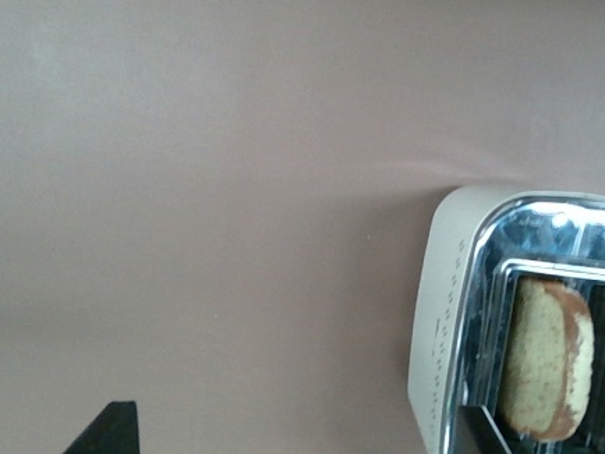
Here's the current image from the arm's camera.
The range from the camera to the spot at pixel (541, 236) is 0.352 m.
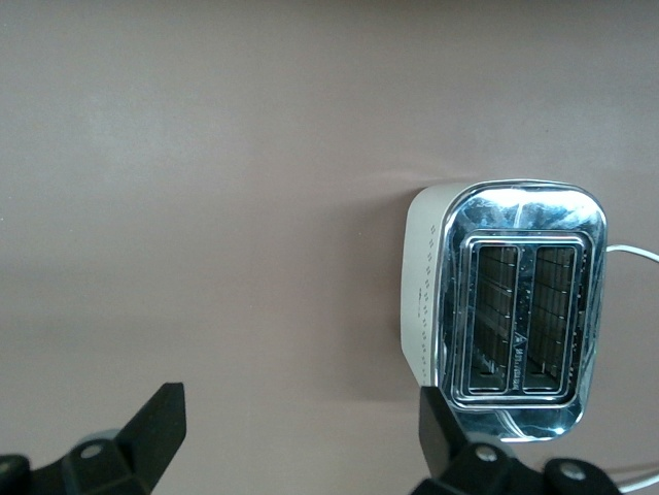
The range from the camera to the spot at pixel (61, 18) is 0.480 m.
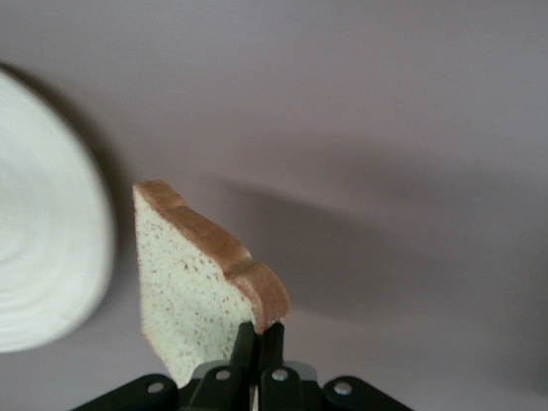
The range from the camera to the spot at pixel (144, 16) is 0.320 m.
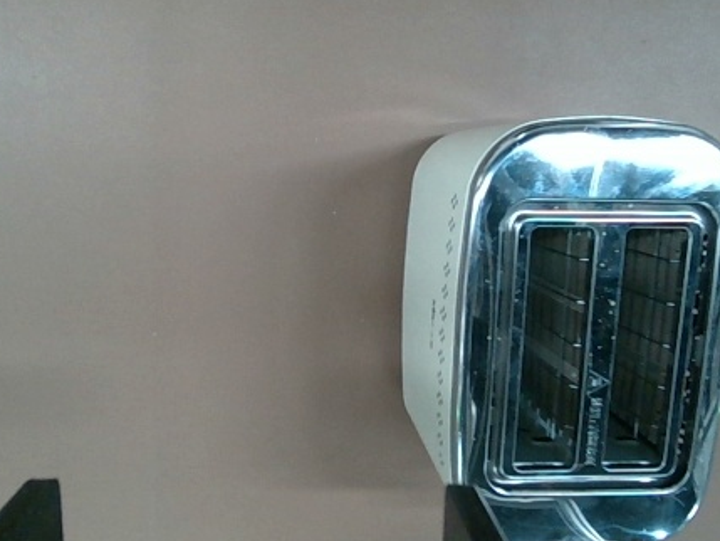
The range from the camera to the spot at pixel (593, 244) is 0.357 m.
